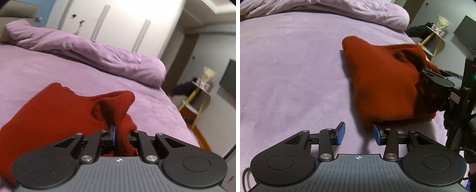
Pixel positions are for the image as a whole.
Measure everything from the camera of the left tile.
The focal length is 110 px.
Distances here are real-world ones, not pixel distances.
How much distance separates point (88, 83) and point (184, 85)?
2.130 m

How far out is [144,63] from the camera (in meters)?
0.748

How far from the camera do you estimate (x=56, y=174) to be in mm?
38

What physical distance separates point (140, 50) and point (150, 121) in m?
1.797

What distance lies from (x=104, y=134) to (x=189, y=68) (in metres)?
2.996

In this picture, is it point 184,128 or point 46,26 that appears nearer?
point 184,128

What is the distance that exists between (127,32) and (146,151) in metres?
2.065

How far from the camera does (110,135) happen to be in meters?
0.098

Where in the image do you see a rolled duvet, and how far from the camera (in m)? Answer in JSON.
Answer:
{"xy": [88, 51], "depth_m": 0.634}

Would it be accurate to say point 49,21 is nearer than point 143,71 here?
No

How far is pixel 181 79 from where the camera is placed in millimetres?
2597

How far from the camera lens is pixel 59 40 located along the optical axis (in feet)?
1.979

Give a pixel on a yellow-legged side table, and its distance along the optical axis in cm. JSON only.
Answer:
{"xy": [191, 97], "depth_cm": 159.9}

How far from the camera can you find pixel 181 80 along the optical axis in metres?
2.574

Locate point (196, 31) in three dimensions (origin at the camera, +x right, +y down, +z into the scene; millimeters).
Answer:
(2226, -1975, 2126)

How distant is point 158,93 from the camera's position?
704mm

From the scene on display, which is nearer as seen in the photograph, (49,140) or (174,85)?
(49,140)

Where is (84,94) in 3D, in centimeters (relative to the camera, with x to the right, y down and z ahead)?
(-11.9, -1.8, 35.9)

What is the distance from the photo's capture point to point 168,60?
3.230 meters
